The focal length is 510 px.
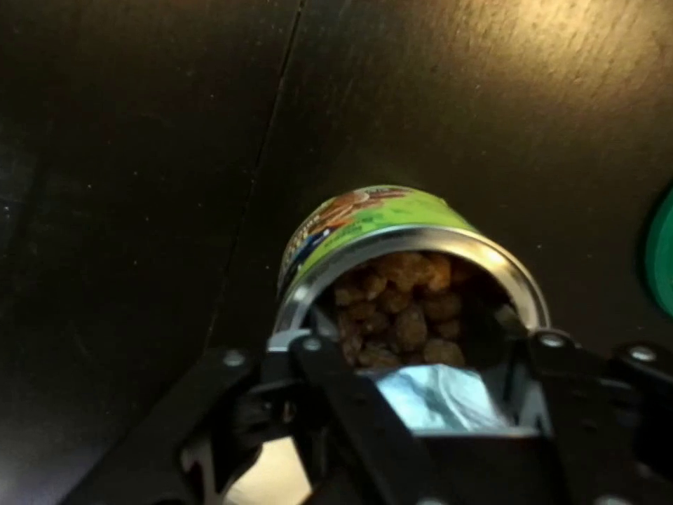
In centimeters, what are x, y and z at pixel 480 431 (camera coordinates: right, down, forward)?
(2.6, 3.3, 9.6)

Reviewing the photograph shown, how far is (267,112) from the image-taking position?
0.626 feet

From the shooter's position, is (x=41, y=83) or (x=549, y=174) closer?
(x=41, y=83)

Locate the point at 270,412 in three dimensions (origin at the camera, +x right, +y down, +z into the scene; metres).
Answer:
(-0.013, 0.031, 0.099)

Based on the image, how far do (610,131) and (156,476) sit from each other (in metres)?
0.197

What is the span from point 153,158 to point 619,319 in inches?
8.10

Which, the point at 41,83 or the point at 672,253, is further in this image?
the point at 672,253

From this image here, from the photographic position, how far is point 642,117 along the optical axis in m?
0.200

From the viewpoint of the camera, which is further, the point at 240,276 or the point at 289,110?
the point at 240,276

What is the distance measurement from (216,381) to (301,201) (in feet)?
0.353

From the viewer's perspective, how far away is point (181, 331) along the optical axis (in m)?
0.218

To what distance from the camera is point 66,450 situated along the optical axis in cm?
23.4

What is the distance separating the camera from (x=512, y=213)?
0.209 m

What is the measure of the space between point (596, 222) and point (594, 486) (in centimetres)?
16.1

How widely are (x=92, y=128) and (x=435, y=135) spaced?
0.129 metres

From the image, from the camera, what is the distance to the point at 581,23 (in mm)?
188

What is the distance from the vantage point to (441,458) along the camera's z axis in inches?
3.09

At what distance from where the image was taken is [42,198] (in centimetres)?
19.6

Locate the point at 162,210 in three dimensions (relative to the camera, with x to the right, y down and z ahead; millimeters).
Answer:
(-69, -17, 201)

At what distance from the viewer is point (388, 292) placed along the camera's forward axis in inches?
6.24

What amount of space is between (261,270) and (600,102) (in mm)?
144
